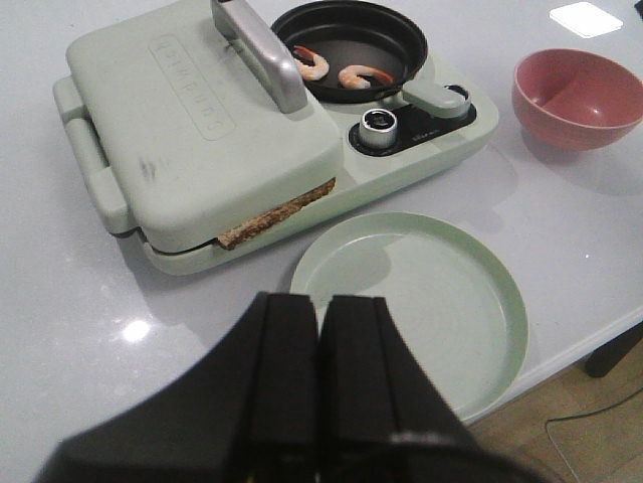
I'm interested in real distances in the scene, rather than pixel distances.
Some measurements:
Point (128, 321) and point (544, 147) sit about 448 mm from each other.
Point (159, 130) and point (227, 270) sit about 128 mm from each other.
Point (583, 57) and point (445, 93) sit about 237 mm from each other.
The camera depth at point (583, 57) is 555 mm.
